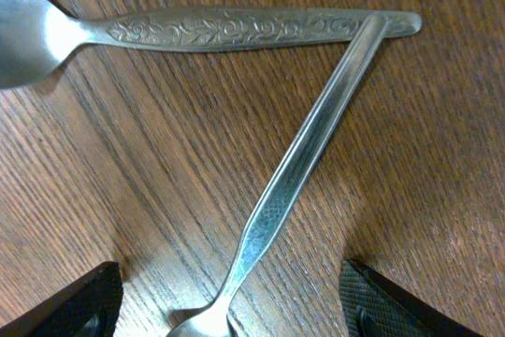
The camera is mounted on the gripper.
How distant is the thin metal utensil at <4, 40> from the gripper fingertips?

0.092 m

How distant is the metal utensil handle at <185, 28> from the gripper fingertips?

0.074 m

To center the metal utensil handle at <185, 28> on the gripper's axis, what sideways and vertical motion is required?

0.012 m to the left, 0.070 m up

